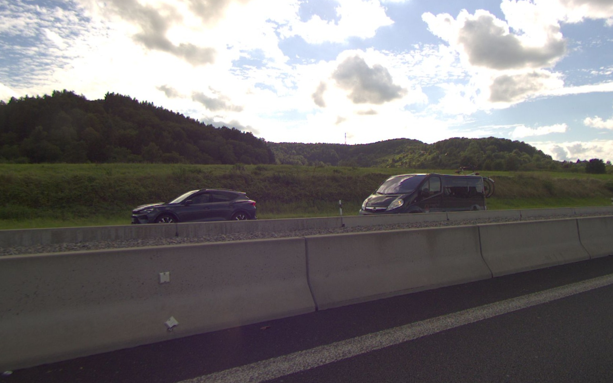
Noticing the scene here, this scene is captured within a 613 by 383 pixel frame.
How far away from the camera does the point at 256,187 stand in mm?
26479

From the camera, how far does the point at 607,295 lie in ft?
18.6

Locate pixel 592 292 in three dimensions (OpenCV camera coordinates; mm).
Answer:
(3945, 1347, 5760)

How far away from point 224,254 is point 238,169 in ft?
80.5

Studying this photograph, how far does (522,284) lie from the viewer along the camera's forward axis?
6.27m

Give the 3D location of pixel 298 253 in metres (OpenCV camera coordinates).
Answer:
(-0.11, 0.70, 4.68)

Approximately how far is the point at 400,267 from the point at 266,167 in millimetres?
28839

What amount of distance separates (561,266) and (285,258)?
18.2 feet

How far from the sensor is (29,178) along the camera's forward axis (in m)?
20.0

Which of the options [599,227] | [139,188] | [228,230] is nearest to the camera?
[228,230]

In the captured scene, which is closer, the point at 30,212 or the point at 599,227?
the point at 599,227

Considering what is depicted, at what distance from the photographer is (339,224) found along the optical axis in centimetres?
805

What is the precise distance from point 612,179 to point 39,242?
252 ft

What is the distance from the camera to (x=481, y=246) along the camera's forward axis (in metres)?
6.78

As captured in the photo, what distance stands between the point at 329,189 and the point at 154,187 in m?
12.9

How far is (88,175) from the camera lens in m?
21.7

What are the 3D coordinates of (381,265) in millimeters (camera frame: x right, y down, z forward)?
(1004, 960, 5441)

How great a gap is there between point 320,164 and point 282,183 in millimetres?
11499

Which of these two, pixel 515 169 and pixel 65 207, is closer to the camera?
pixel 65 207

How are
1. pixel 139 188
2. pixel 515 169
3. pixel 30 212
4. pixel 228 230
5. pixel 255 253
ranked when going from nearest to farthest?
1. pixel 255 253
2. pixel 228 230
3. pixel 30 212
4. pixel 139 188
5. pixel 515 169

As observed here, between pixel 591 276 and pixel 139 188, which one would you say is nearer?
pixel 591 276

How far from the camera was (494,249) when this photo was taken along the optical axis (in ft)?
22.8

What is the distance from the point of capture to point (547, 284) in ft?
20.1
